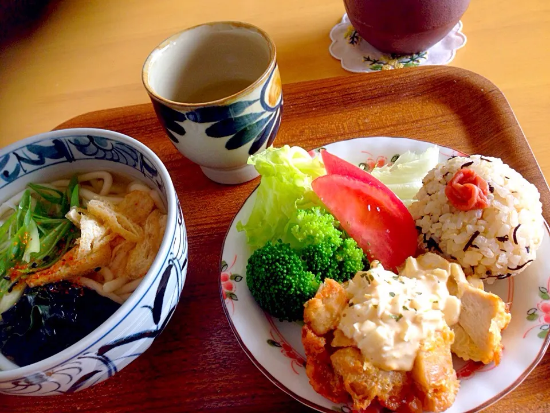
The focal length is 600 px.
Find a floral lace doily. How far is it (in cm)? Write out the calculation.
Position in the image: (380, 61)
Endpoints: (329, 49), (463, 46)
Size in pixels = sqrt((463 - 329)**2 + (49 - 46)**2) = 134 px
True size ~ 10.6 cm
Depth = focal length * true size / size in pixels = 600 * 10.6 / 134 = 47.5 cm
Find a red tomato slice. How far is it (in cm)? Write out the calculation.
Position in the image: (370, 217)
Endpoints: (322, 176), (413, 255)
Size in pixels = sqrt((413 - 322)**2 + (255 - 176)**2) = 121 px
True size ~ 6.5 cm
Depth = focal length * true size / size in pixels = 600 * 6.5 / 121 = 32.2 cm
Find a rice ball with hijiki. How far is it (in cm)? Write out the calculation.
Position in the image: (479, 215)
Endpoints: (423, 181), (535, 250)
Size in pixels = sqrt((535 - 423)**2 + (250 - 181)**2) = 132 px
True size ~ 6.6 cm
Depth = focal length * true size / size in pixels = 600 * 6.6 / 132 = 30.0 cm
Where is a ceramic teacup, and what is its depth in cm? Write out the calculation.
Position in the image: (217, 96)
Endpoints: (200, 24), (238, 183)
Size in pixels = sqrt((238 - 200)**2 + (183 - 24)**2) = 163 px
True size ~ 9.5 cm
Depth = focal length * true size / size in pixels = 600 * 9.5 / 163 = 35.0 cm
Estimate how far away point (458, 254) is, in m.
0.301
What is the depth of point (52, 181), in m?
0.321
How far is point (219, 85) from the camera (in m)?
0.375
